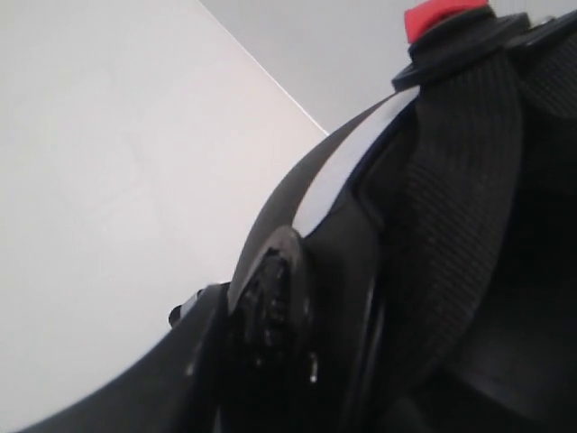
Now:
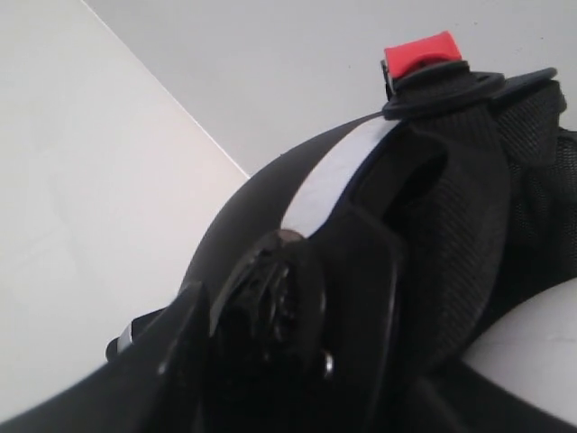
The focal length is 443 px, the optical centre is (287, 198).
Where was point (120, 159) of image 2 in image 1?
[201, 118]
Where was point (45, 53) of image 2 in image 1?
[125, 14]
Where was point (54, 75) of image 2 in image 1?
[135, 35]
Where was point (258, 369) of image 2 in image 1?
on the gripper
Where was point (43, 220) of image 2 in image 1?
[134, 181]
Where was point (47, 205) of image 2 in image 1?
[137, 166]
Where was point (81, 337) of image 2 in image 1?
[175, 293]
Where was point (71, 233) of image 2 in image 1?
[160, 193]
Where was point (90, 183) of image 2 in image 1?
[175, 144]
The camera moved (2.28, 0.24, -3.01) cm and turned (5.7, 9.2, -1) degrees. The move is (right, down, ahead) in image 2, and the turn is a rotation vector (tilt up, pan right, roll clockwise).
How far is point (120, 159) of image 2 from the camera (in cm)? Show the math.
Match in image 1: (201, 118)
Lens distortion: small
With the camera's turn undone = (201, 118) rotated by (-5.7, -9.2, 1) degrees = (127, 158)
Disparity in x = 127 − 120 = 7 px, too small to triangulate
Depth by eye ≈ 81.8 cm
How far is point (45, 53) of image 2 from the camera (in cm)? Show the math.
Match in image 1: (125, 14)
Lens distortion: small
With the camera's turn undone = (125, 14) rotated by (-5.7, -9.2, 1) degrees = (50, 49)
Disparity in x = 50 − 45 = 5 px, too small to triangulate
Depth by eye ≈ 89.1 cm
